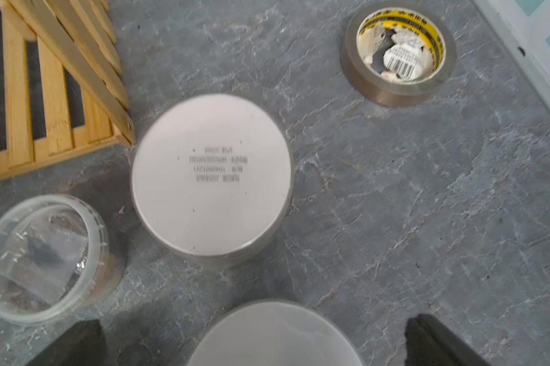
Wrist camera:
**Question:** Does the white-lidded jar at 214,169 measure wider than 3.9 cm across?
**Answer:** yes

